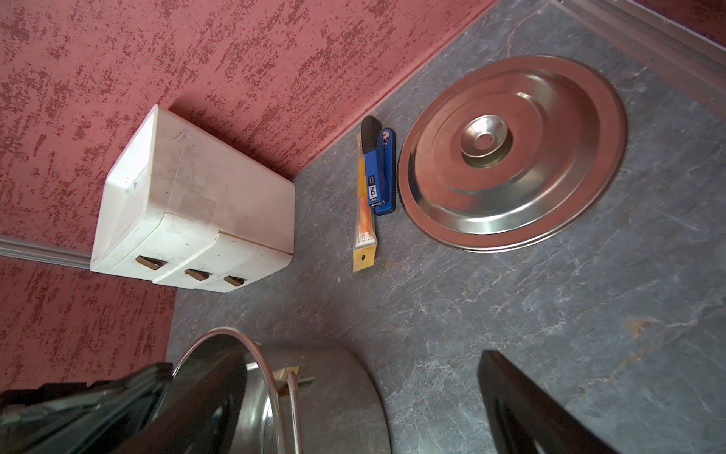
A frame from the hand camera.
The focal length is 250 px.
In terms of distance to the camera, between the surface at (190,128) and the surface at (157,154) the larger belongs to the surface at (190,128).
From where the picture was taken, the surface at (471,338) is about 0.286 m away.
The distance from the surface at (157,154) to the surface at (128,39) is 0.163 m.
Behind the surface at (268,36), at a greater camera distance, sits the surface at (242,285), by 0.181 m.
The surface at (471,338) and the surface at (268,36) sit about 0.499 m from each other.
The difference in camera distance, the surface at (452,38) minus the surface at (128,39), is 0.074 m.
